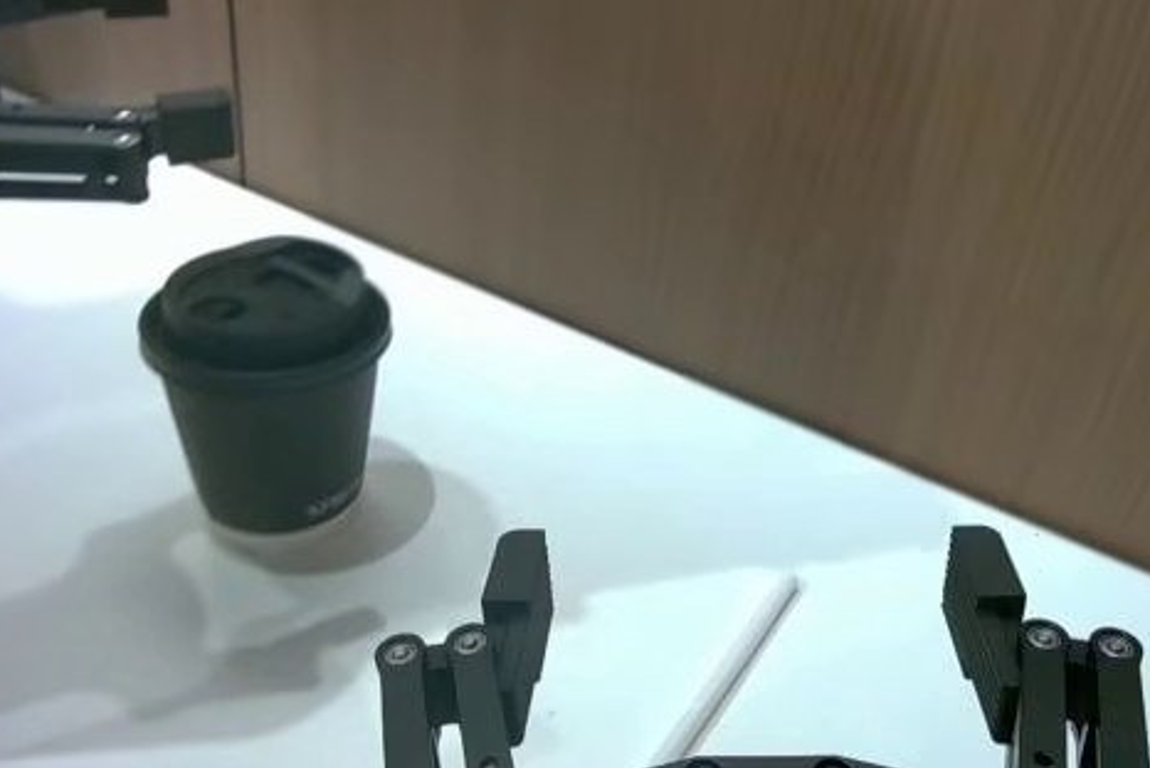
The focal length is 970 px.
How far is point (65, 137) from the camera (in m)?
0.233
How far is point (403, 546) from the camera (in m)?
0.405
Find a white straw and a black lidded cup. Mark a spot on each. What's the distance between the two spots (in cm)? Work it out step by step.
White straw: pixel (731, 665), depth: about 38.1 cm
Black lidded cup: pixel (272, 391), depth: about 34.0 cm
Difference across the image: about 19.7 cm
Depth difference = 38.1 - 34.0 = 4.1 cm
Straight-line distance = sqrt(difference across the image^2 + depth difference^2) = sqrt(19.7^2 + 4.1^2) = 20.1 cm
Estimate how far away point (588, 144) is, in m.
0.527
